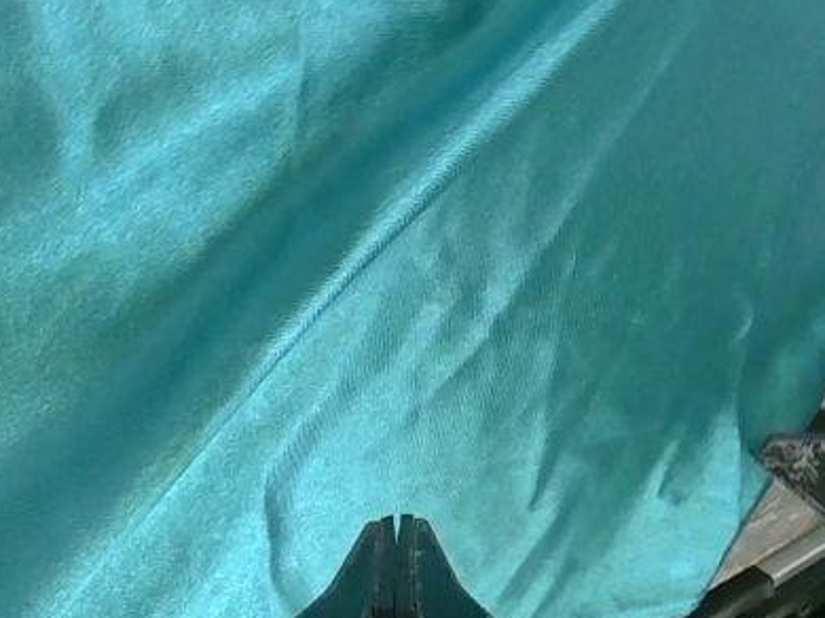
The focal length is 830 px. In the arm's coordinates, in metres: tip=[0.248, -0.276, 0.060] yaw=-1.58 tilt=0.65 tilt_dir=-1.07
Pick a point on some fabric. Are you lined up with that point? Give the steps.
Fabric: pixel (161, 255)
Going straight down, the gripper lands at: (267, 409)
Offset right in the picture: about -0.018 m
Offset up in the picture: about 0.041 m
Picture right, in the arm's axes = (cos(yaw), sin(yaw)) = (cos(-1.58), sin(-1.58)) = (-0.009, -1.000)
Picture up, in the arm's axes = (-sin(yaw), cos(yaw)) = (1.000, -0.009)
Move = offset right * picture right + offset up * picture up = -0.018 * (-0.009, -1.000) + 0.041 * (1.000, -0.009) = (0.041, 0.018) m
Target = tip + move = (0.248, -0.276) + (0.041, 0.018) = (0.289, -0.258) m
Length of the move = sqrt(0.041^2 + 0.018^2) = 0.045 m
Lined up (within 0.02 m)? 0.045 >= 0.02, so no
